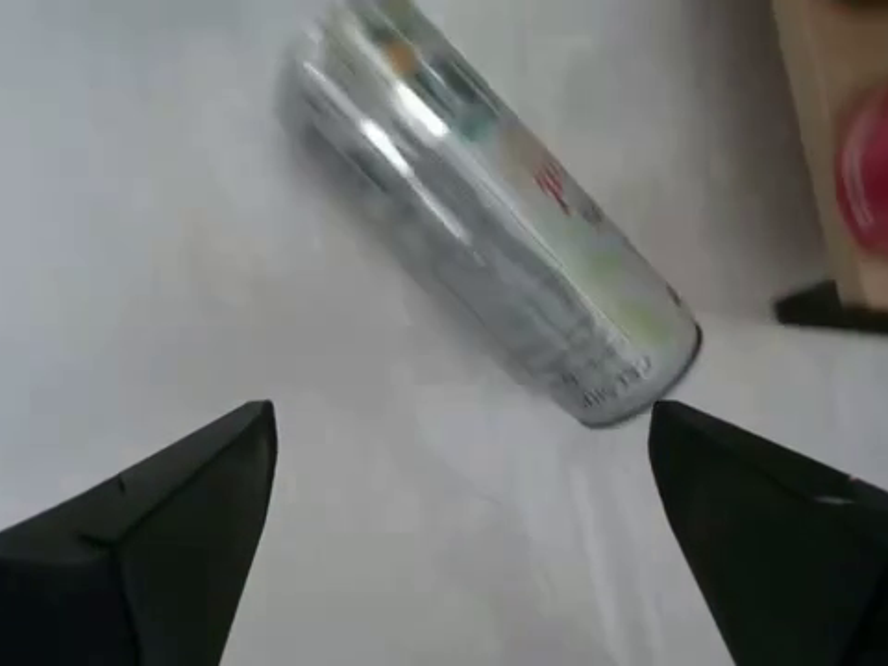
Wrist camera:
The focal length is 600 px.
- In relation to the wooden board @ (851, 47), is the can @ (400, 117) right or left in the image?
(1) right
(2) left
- 2
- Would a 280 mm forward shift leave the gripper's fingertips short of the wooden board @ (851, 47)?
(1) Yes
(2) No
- 2
